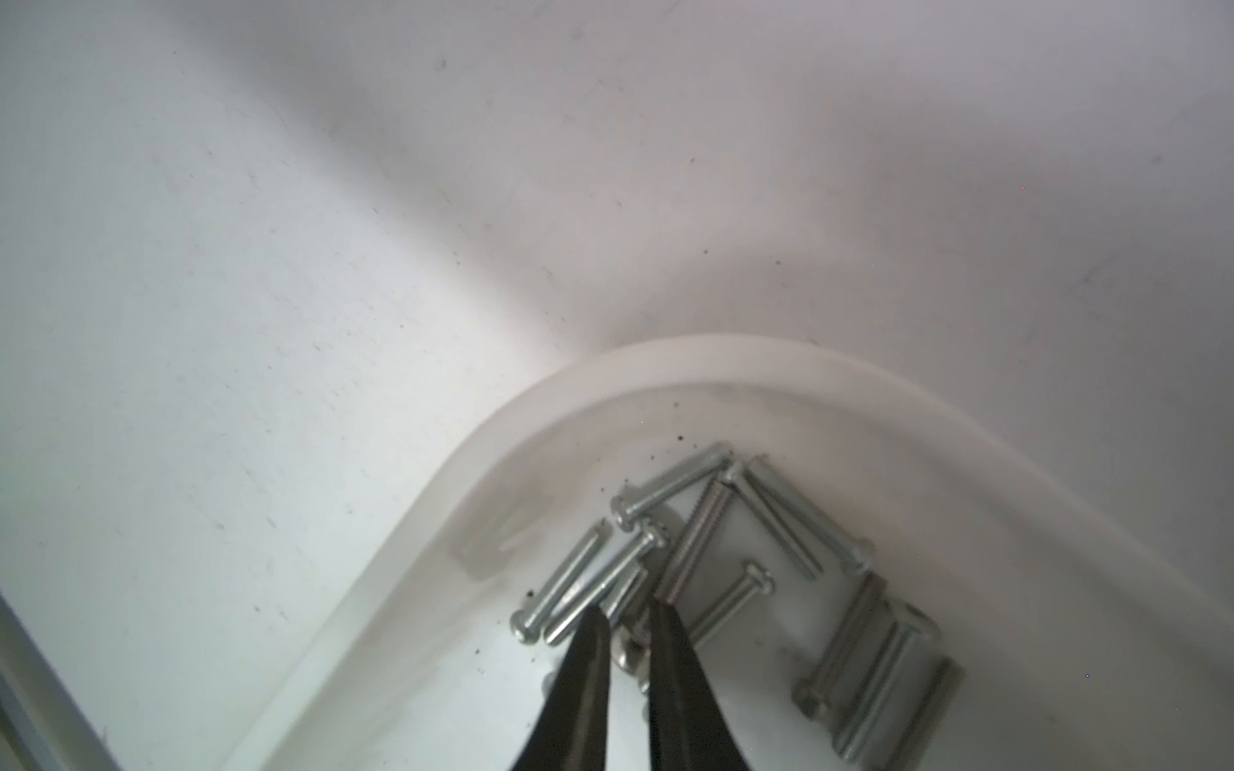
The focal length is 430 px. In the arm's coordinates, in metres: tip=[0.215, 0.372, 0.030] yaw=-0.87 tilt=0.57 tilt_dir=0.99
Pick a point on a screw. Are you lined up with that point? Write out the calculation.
Screw: at (529, 619)
Going straight down, the gripper lands at: (630, 598)
Gap right in the picture: about -0.027 m
Gap up in the picture: about -0.007 m
Picture right, in the arm's axes = (cos(yaw), sin(yaw)) = (cos(-0.87), sin(-0.87)) = (0.645, -0.764)
Picture up, in the arm's axes = (-sin(yaw), cos(yaw)) = (0.764, 0.645)
Move = gap right * picture right + gap up * picture up = -0.027 * (0.645, -0.764) + (-0.007) * (0.764, 0.645) = (-0.023, 0.016) m
New position = tip + move = (0.215, 0.372) + (-0.023, 0.016) = (0.192, 0.388) m
Length of the move = sqrt((-0.023)^2 + 0.016^2) = 0.028 m
Lined up (within 0.02 m)? 0.028 >= 0.02, so no
